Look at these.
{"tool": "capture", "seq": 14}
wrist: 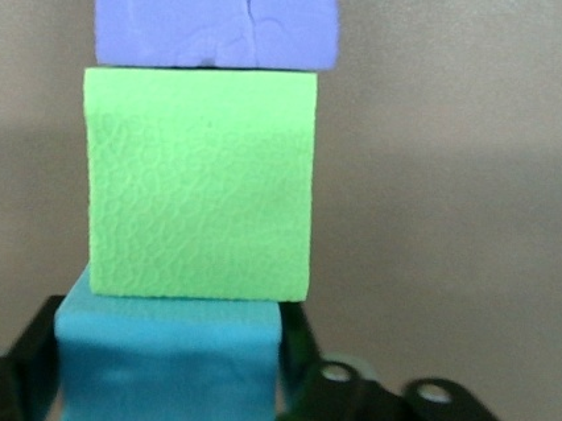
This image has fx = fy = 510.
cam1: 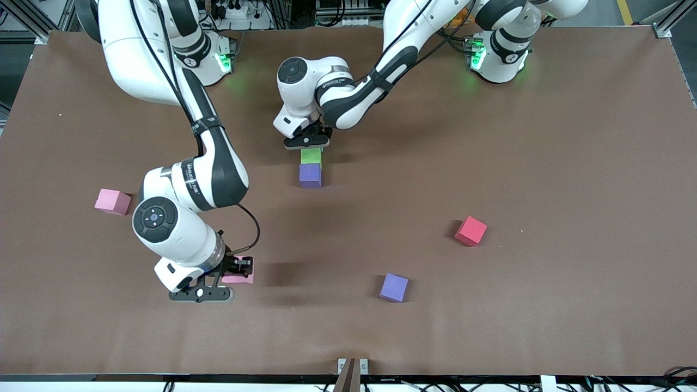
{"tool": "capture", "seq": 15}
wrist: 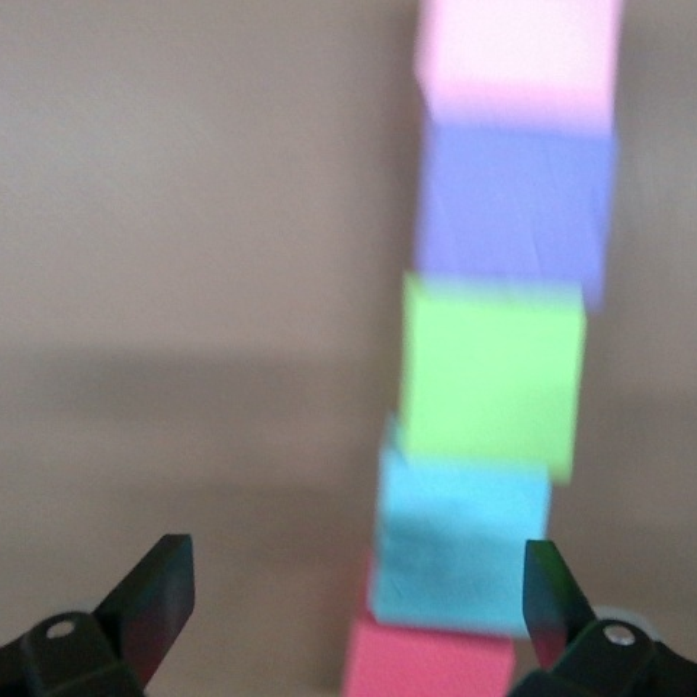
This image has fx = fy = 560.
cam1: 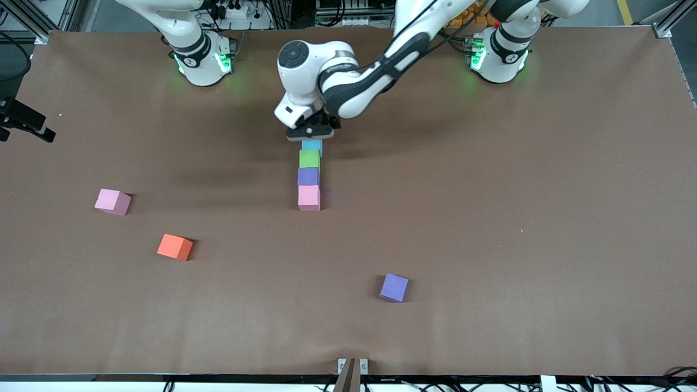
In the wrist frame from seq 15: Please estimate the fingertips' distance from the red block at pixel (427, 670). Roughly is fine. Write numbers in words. seven centimetres
